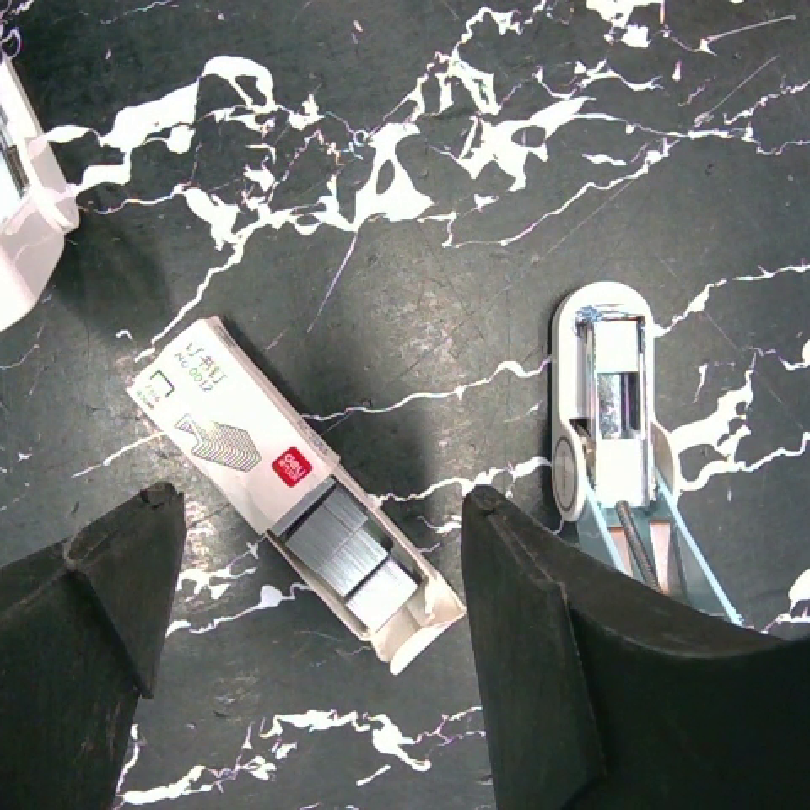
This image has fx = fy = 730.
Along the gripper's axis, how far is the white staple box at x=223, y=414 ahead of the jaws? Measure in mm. 42 millimeters
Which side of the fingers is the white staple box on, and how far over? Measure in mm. left by 26 millimeters
